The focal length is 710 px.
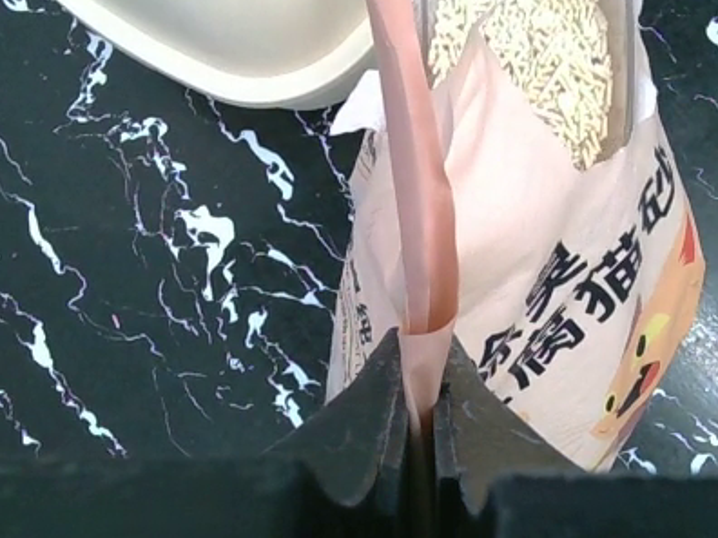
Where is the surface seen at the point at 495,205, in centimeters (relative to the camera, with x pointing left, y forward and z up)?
(-2.9, 14.9, 1.4)

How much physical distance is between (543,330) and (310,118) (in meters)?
0.265

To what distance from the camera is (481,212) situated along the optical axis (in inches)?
5.81

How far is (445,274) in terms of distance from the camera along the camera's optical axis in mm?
110

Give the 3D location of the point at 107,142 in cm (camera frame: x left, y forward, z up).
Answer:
(15.5, 45.4, 7.9)

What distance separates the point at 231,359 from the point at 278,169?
4.46 inches

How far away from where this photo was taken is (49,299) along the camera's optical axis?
0.448 m

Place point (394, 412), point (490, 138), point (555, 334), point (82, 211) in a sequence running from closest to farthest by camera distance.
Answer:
1. point (394, 412)
2. point (490, 138)
3. point (555, 334)
4. point (82, 211)

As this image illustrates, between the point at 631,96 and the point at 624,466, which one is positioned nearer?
the point at 631,96

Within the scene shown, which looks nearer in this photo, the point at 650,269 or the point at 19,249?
the point at 650,269

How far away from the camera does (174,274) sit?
16.87 inches

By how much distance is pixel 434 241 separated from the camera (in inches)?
4.30

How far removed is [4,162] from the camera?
471mm

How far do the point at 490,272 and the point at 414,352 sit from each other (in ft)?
0.177

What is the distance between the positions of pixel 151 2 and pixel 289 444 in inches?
10.75

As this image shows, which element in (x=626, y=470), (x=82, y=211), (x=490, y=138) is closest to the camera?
(x=490, y=138)

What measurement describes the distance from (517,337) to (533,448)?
0.100 m

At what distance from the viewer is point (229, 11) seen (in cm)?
29.7

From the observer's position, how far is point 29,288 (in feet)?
1.484

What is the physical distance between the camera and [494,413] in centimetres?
9.8

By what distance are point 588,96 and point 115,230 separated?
34.0 centimetres

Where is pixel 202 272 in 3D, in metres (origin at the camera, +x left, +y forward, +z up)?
(0.090, 0.424, -0.002)
